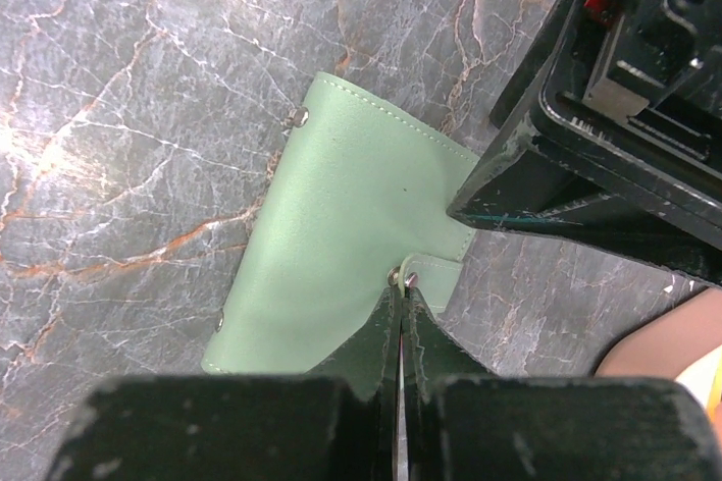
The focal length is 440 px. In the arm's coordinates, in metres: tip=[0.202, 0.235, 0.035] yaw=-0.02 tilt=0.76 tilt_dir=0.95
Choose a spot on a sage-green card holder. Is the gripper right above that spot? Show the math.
Sage-green card holder: at (353, 221)
Going straight down, the gripper lands at: (380, 279)
Gap right in the picture ~ -0.009 m
Gap up in the picture ~ 0.023 m
Picture right, in the arm's axes = (cos(yaw), sin(yaw)) = (cos(-0.02), sin(-0.02)) = (1.000, -0.020)
Picture up, in the arm's axes = (-sin(yaw), cos(yaw)) = (0.020, 1.000)
Move = gap right * picture right + gap up * picture up = -0.009 * (1.000, -0.020) + 0.023 * (0.020, 1.000) = (-0.009, 0.023) m
Target = tip + move = (0.202, 0.235) + (-0.009, 0.023) = (0.193, 0.258) m
Distance to move = sqrt((-0.009)**2 + 0.023**2) = 0.025 m
Lined up (within 0.02 m)? 0.025 >= 0.02, so no
